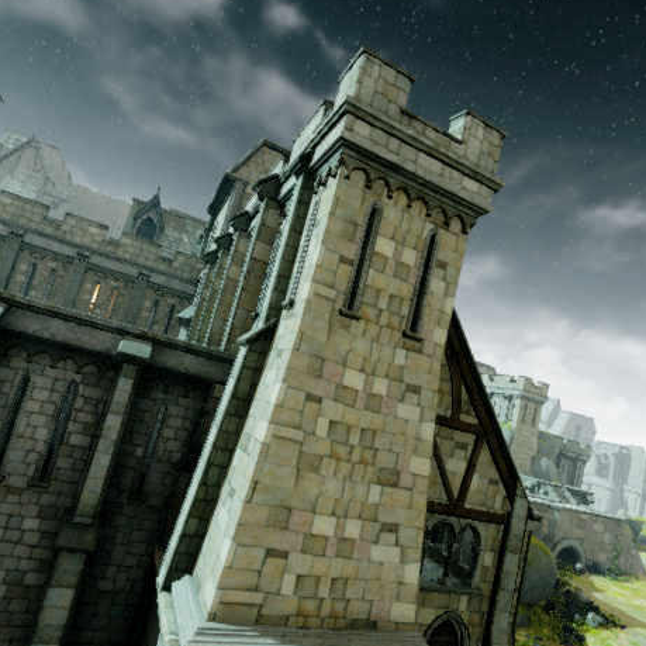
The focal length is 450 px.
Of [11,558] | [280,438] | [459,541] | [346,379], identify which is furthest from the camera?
[459,541]

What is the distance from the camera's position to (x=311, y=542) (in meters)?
8.39

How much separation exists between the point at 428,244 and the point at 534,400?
4874cm

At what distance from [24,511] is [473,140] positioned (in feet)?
44.8

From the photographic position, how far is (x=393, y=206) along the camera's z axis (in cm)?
994

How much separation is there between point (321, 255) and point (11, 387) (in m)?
7.98

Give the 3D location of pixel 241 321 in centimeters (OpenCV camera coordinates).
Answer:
(-227, -3, 1266)

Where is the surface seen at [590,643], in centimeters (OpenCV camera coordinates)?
(1446, 1733, 2355)

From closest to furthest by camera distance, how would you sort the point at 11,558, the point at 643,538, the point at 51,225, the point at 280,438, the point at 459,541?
the point at 280,438
the point at 11,558
the point at 459,541
the point at 51,225
the point at 643,538

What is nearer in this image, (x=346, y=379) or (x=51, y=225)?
(x=346, y=379)

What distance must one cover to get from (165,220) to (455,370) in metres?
40.4

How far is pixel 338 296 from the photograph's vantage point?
30.5ft

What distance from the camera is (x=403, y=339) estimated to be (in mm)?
9826

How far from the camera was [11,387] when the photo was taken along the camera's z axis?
10.6 meters

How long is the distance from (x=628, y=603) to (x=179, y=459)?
36.0 m

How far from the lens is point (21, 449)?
10579 mm

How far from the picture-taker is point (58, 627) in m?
9.82

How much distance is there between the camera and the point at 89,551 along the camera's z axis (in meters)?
10.2

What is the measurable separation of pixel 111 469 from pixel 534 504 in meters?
36.5

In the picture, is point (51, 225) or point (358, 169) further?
point (51, 225)

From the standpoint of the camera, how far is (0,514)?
1030cm

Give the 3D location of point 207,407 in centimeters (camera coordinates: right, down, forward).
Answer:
(-311, 229, 1212)

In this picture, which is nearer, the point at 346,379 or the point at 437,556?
the point at 346,379
